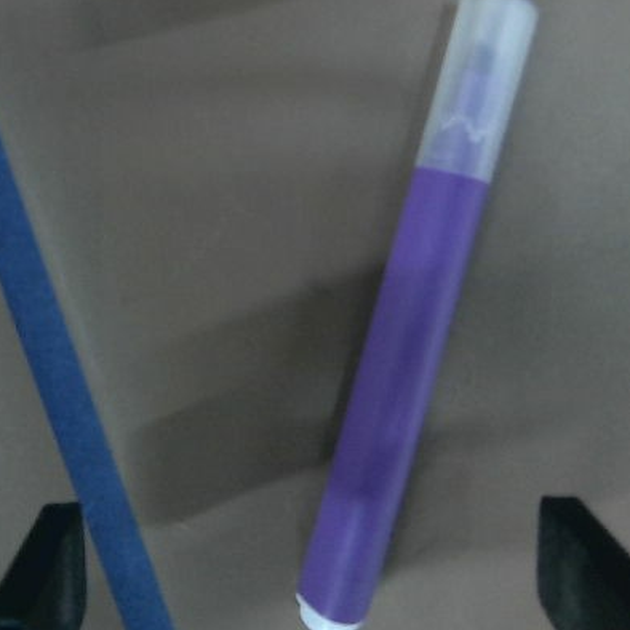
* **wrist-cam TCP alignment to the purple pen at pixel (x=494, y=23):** 3.7 centimeters to the right, 10.4 centimeters up.
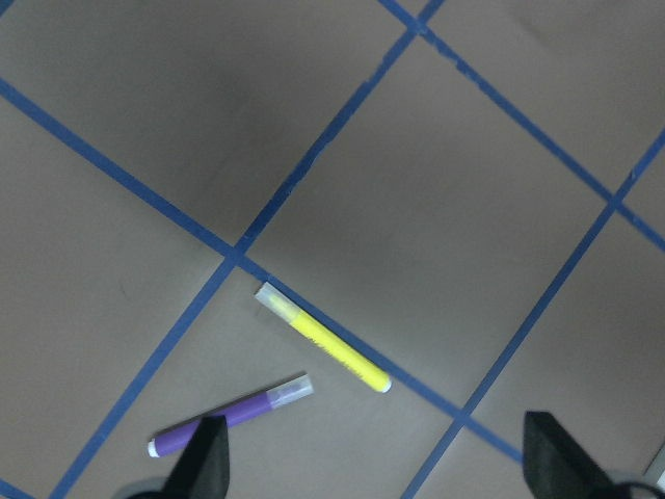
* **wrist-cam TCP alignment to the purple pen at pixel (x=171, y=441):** 12.9 centimeters to the left, 9.7 centimeters down.
